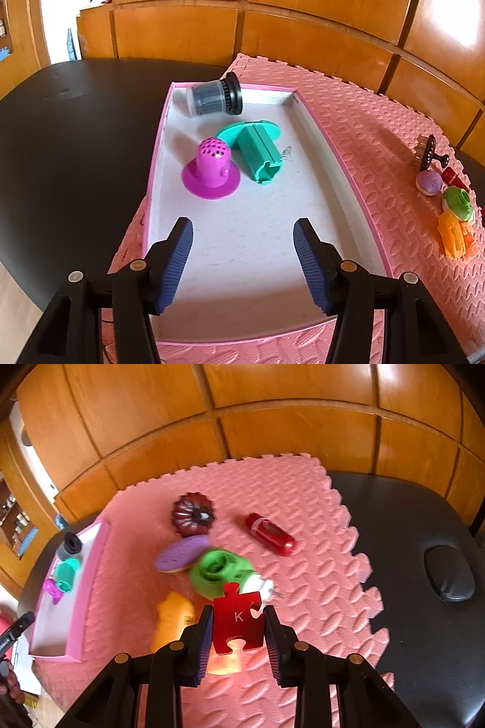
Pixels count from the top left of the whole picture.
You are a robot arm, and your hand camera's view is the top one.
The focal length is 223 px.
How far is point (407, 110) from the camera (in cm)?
44.3
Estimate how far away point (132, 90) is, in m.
0.388
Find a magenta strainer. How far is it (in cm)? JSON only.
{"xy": [212, 171], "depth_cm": 19.2}
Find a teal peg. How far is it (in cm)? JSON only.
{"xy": [257, 153], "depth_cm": 20.8}
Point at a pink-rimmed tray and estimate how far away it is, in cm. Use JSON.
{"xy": [320, 142], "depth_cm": 25.8}
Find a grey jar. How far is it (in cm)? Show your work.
Location: (213, 97)
Opposite edges: (187, 101), (241, 92)
Size in the image = sqrt((241 - 187)^2 + (101 - 92)^2) = 55 px
Actual size: about 6.5 cm
Depth = focal length * actual size / size in the image = 223 * 6.5 / 55 = 26.4 cm
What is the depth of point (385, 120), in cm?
37.8
